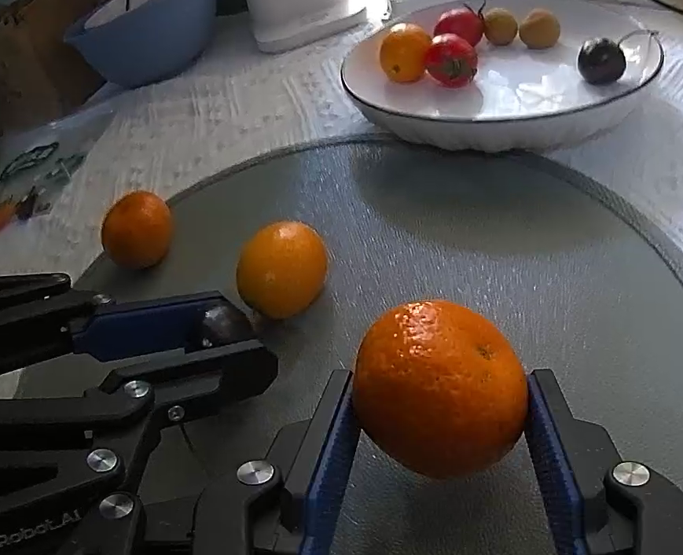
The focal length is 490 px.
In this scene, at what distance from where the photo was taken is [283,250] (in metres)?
0.171

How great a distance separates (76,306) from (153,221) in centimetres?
7.8

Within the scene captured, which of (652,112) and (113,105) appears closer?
(652,112)

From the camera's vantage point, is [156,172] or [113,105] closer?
[156,172]

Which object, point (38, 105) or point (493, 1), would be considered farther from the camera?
point (38, 105)

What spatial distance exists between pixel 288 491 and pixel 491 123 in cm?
15.5

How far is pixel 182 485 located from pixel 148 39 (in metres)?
0.359

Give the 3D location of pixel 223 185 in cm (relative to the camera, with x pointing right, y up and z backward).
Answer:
(-6.7, 5.0, -26.2)

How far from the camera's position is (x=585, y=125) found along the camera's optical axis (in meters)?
0.179

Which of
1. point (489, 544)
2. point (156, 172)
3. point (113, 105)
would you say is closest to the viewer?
point (489, 544)

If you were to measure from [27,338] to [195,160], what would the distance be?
0.597 feet

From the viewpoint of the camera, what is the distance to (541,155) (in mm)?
204

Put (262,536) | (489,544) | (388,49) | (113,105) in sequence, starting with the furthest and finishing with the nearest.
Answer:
(113,105)
(388,49)
(489,544)
(262,536)

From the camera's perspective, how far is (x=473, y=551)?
0.373 feet

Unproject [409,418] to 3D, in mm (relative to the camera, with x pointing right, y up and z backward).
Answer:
(14, -30, -98)

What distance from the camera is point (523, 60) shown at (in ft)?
0.839

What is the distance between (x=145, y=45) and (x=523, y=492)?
1.380 feet

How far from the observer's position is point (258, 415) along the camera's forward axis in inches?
6.43

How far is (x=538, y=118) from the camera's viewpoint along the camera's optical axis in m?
0.171

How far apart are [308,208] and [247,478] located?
160 millimetres

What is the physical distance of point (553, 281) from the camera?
0.525 ft

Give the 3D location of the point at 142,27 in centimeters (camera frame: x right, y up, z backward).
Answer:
(-17.9, 20.3, -34.7)

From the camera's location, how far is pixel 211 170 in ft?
0.924
